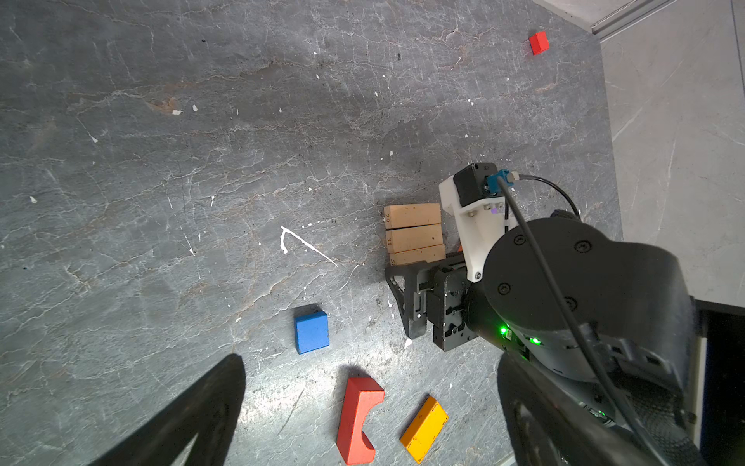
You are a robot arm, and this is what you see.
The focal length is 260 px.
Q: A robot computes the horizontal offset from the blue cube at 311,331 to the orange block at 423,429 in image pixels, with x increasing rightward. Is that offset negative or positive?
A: positive
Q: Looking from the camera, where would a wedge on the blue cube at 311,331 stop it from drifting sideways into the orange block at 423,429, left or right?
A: right
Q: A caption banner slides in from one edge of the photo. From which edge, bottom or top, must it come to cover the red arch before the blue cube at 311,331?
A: bottom
